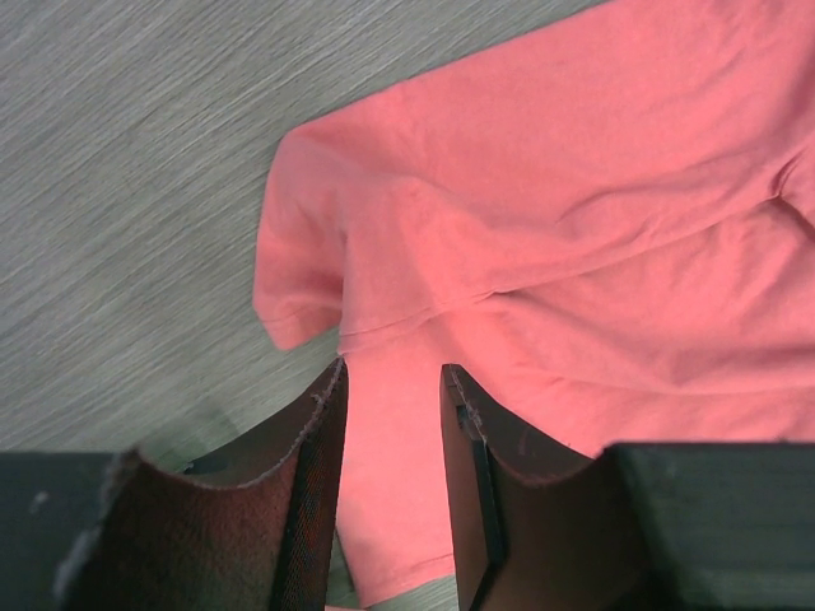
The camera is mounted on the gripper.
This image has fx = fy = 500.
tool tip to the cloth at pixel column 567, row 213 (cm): 19.4
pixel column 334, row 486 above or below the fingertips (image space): below
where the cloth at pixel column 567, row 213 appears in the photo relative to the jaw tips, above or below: above
